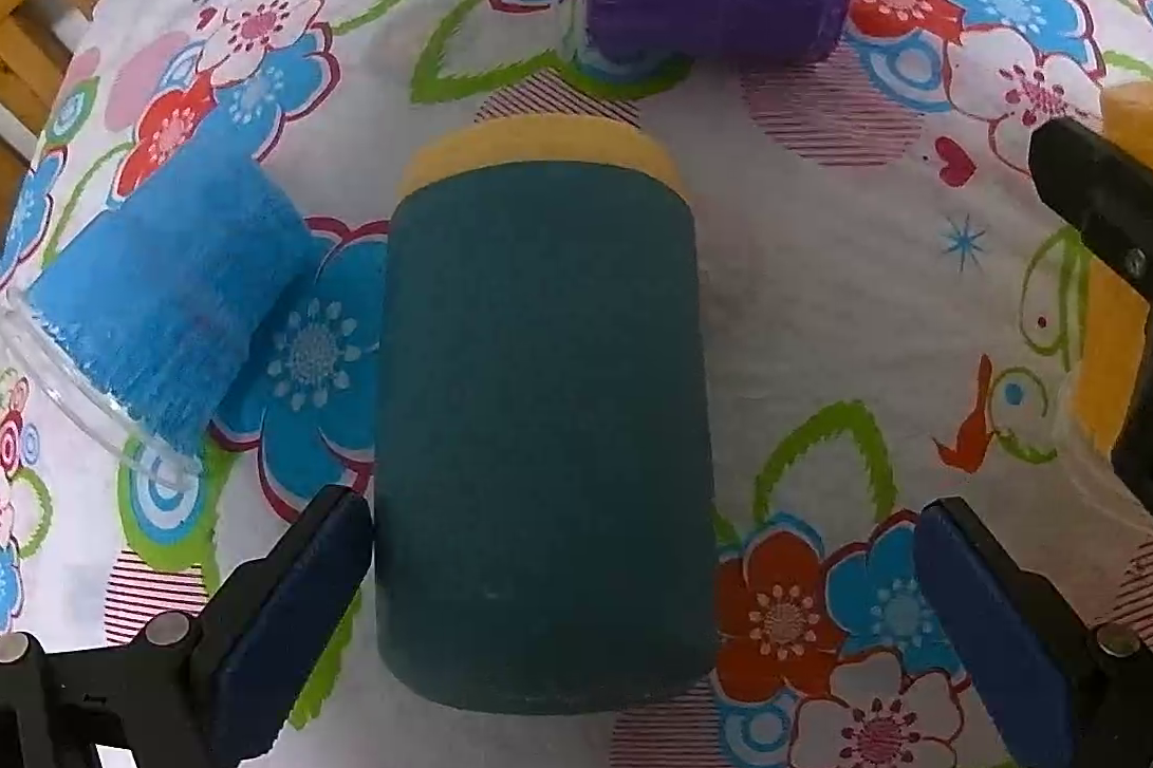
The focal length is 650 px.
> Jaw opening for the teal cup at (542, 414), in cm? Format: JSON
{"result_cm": 6.2}
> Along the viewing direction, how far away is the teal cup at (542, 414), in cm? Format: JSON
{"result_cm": 10.3}
